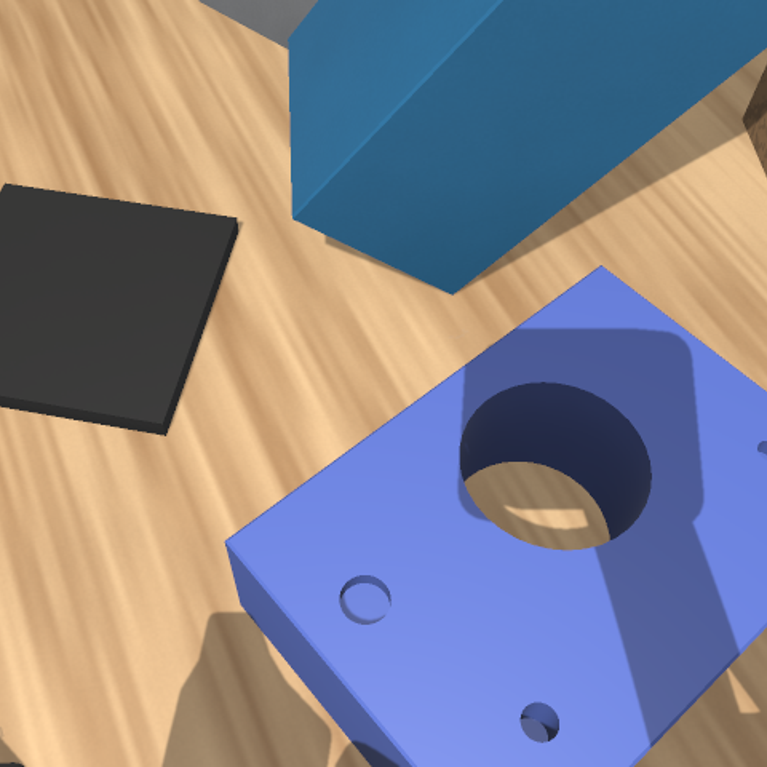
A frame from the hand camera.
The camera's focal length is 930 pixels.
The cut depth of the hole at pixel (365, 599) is 0.3 centimetres.
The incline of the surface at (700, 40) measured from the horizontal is 90 degrees.
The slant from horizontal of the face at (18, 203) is 0 degrees.
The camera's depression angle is 56 degrees.
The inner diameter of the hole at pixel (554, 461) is 3.3 centimetres.
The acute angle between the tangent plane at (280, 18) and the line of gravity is 0 degrees.
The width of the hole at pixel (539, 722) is 0.6 centimetres.
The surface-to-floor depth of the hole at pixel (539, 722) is 0.9 centimetres.
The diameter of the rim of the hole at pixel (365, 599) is 0.8 centimetres.
